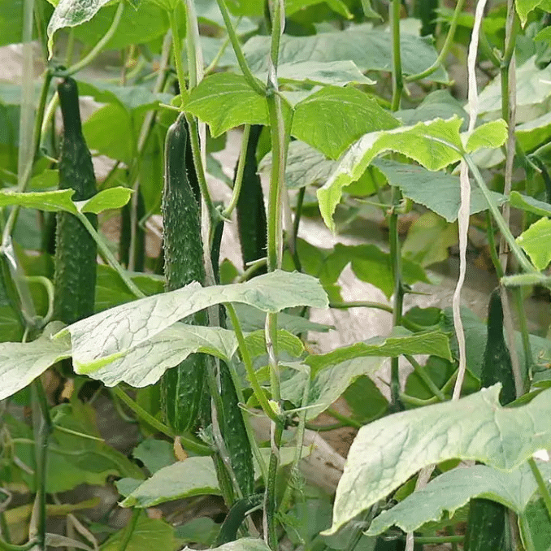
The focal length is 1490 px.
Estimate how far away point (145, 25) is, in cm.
195.2
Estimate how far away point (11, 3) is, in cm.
207.7
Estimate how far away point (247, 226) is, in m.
1.76
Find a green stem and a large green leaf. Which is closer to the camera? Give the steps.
Green stem: pixel (399, 289), depth ≈ 180.7 cm
Large green leaf: pixel (180, 305), depth ≈ 118.8 cm
Comparison: 118.8 < 180.7
Closer to the camera: large green leaf
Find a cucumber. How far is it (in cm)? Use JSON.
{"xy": [180, 275], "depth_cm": 140.5}
